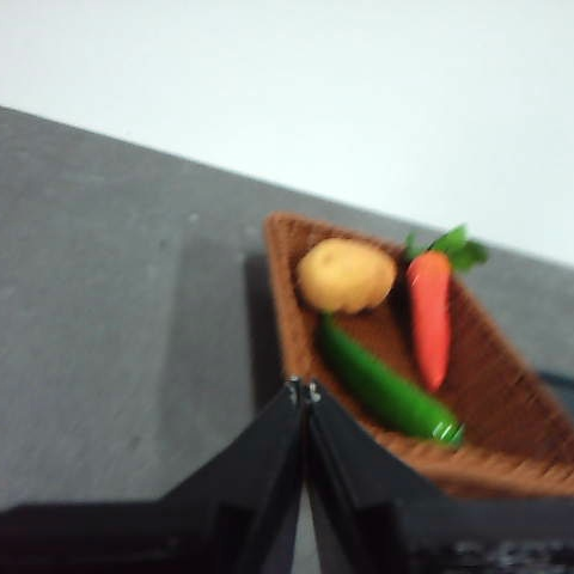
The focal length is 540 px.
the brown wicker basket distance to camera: 35.8 cm
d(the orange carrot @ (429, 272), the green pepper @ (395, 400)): 17.5 cm
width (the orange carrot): 3.1 cm
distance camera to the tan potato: 44.3 cm
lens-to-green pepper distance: 34.7 cm
